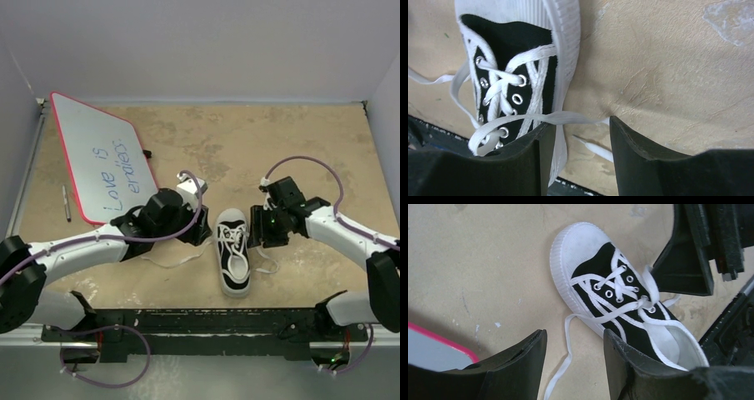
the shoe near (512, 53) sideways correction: Left: 46 millimetres.
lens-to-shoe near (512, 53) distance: 116 millimetres.
